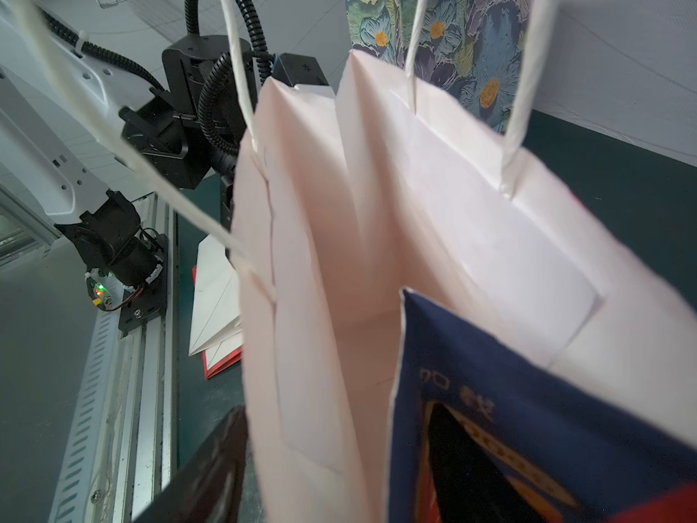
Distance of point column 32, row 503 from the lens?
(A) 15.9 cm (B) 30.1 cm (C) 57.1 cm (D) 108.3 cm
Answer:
(B) 30.1 cm
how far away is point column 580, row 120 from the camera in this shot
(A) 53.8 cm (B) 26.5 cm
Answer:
(A) 53.8 cm
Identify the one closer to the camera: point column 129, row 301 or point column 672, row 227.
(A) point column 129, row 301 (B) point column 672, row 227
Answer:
(B) point column 672, row 227
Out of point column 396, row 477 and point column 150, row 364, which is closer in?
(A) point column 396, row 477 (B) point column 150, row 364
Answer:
(A) point column 396, row 477
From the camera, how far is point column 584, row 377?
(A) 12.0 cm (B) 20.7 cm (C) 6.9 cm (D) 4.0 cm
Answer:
(C) 6.9 cm
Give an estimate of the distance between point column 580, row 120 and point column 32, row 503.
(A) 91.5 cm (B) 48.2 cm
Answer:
(A) 91.5 cm
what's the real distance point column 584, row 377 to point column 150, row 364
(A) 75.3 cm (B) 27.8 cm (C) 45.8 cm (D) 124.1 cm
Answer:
(C) 45.8 cm
